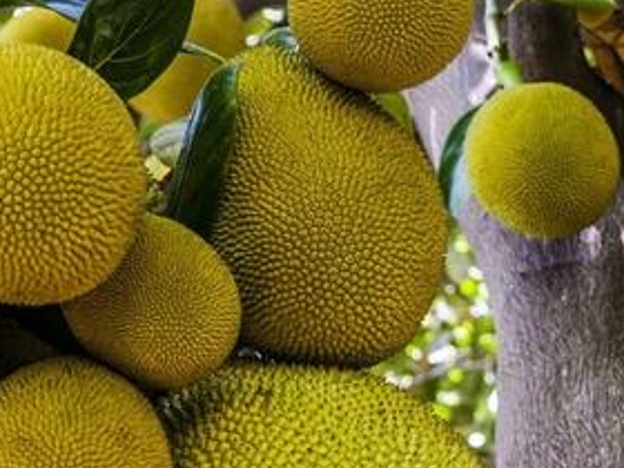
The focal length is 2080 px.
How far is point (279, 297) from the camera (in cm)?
146.9
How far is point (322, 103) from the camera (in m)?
1.532
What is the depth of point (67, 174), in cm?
129.0
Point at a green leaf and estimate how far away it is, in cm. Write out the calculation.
Pixel: (206, 152)
Edges: (188, 226), (230, 63)
Size in pixels = √((230 − 188)² + (226 − 63)²) = 168 px
Physical size ≈ 11.9 cm
Distance from the camera = focal length × physical size ÷ size in pixels = 2080 × 11.9 ÷ 168 = 147.3 cm
